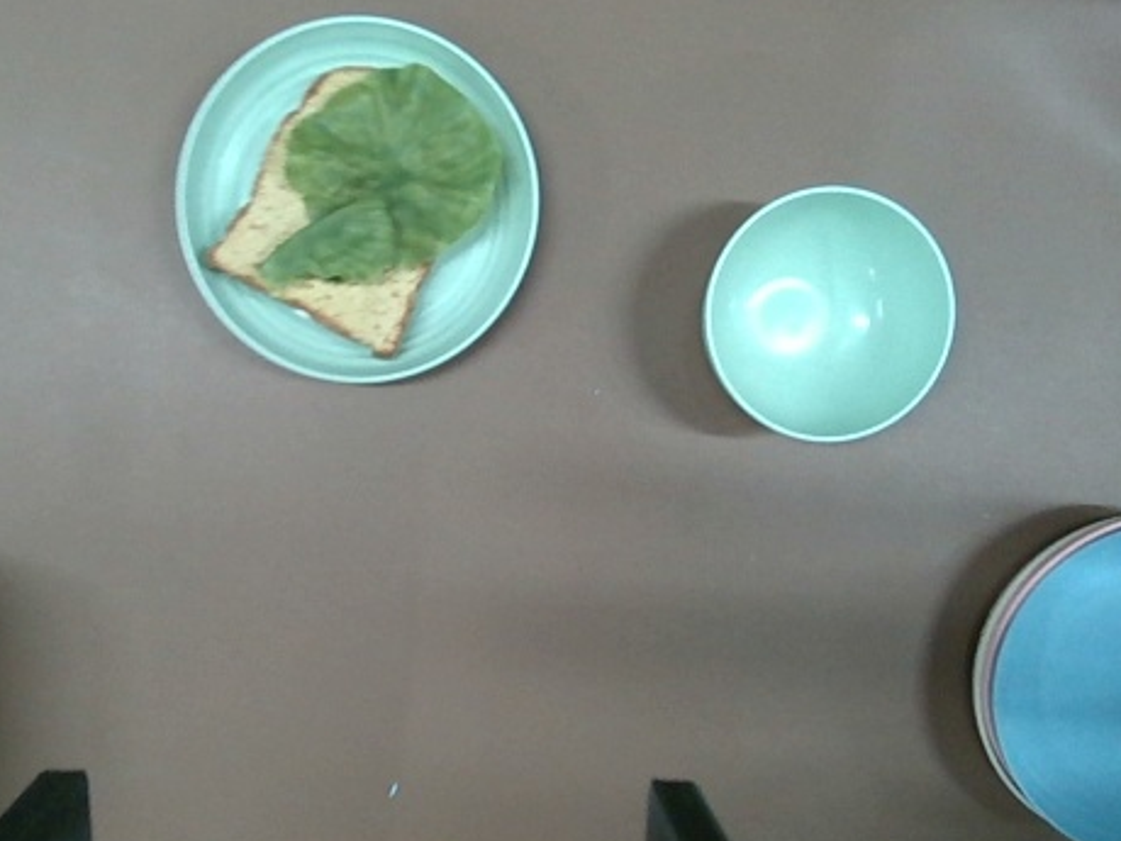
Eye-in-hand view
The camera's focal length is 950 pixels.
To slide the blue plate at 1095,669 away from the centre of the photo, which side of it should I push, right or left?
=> left
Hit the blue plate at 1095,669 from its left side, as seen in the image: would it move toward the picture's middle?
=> no
